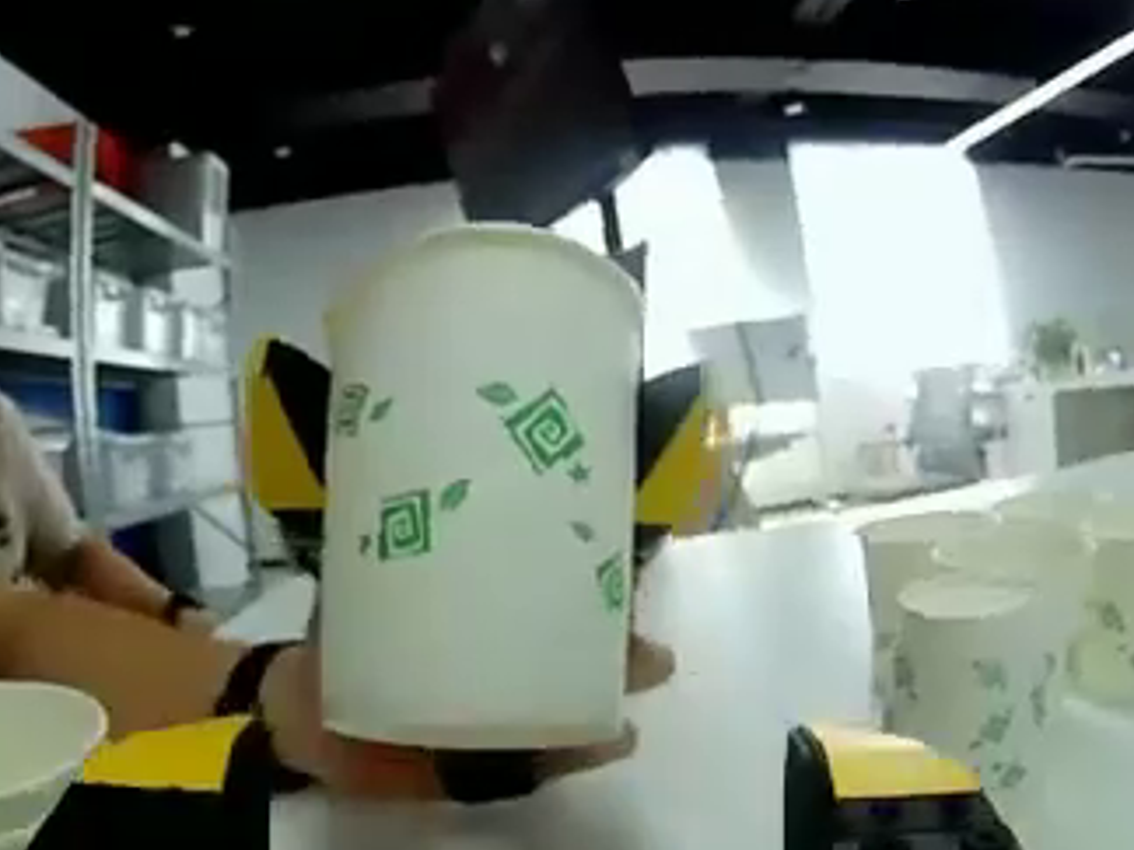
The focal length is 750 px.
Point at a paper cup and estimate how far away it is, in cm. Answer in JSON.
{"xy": [488, 344], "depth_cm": 13.3}
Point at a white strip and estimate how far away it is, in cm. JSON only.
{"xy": [992, 124], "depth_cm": 430.0}
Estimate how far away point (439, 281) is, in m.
0.14
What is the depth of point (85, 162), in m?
2.05
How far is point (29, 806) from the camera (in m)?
0.09
